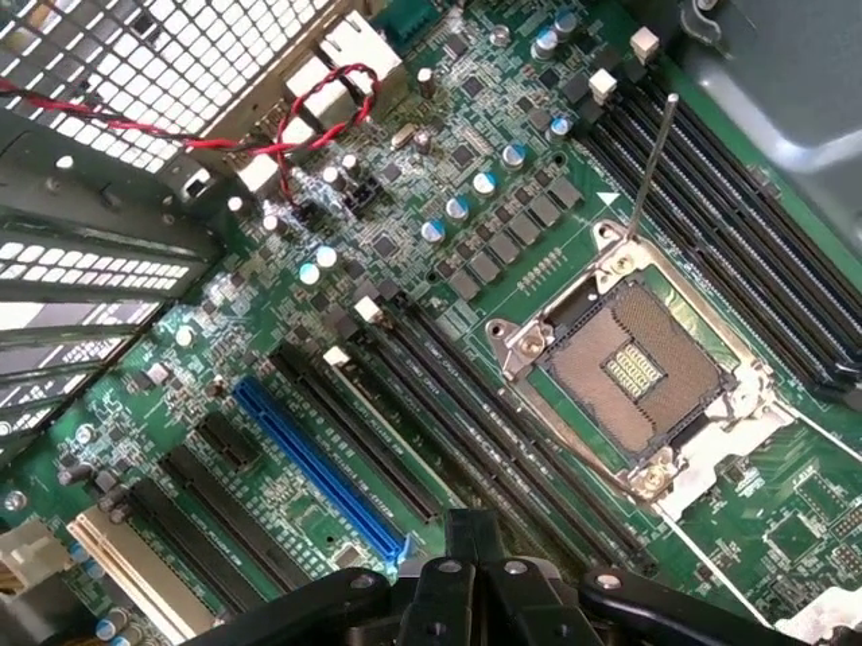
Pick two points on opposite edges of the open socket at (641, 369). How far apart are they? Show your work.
Real span ≈ 7.8 cm
Opposite edges: (561, 443), (711, 306)
Apparent span = √((711 − 561)² + (443 − 306)²) = 203 px
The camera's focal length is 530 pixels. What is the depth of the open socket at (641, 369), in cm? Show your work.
Depth = focal length × real span / apparent span = 530 × 7.8 / 203 = 20.4 cm
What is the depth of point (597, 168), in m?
0.204
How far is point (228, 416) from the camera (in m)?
0.214
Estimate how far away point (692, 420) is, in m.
0.205
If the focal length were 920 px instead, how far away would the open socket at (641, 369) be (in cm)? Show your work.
Depth = focal length × real span / apparent span = 920 × 7.8 / 203 = 35.3 cm
